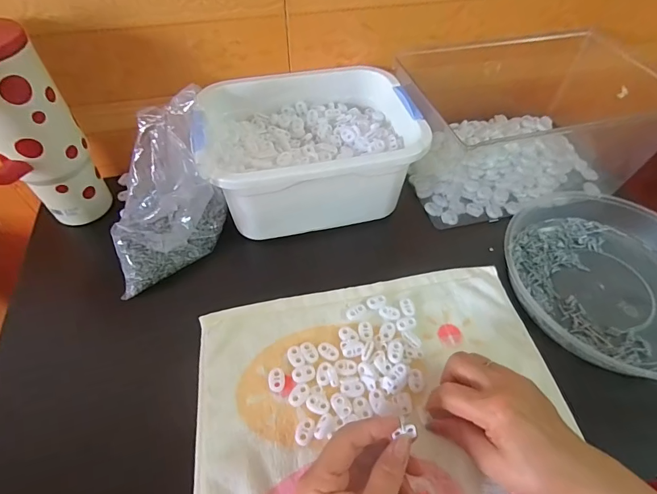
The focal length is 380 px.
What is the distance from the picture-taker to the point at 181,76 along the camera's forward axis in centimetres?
47.0

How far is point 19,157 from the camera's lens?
0.39m

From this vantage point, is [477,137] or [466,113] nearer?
[477,137]

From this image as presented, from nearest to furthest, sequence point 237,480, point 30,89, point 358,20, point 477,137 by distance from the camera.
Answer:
1. point 237,480
2. point 30,89
3. point 358,20
4. point 477,137

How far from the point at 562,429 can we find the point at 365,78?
43.4cm

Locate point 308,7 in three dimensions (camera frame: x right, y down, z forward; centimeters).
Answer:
(-2.3, -28.0, 44.3)

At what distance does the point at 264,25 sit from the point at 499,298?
41.3 centimetres

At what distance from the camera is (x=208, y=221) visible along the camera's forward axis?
0.45 m

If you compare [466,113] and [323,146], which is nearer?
[323,146]

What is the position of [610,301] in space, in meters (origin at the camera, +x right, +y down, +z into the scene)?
(0.317, 0.061, 0.427)

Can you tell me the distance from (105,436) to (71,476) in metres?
0.05

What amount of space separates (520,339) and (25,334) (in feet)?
1.66

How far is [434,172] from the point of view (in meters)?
0.54

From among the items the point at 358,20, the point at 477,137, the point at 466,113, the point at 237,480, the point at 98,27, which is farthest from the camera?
the point at 466,113

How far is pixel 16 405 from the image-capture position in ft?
1.15

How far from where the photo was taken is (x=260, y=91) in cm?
49.3

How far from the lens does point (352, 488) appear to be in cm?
27.2

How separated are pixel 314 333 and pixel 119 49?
0.39 meters

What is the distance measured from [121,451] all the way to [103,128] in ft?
1.31

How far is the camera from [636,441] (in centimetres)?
39.7

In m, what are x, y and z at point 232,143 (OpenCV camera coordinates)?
(-0.116, -0.125, 0.458)

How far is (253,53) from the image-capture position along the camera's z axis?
466mm

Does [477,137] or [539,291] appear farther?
[477,137]
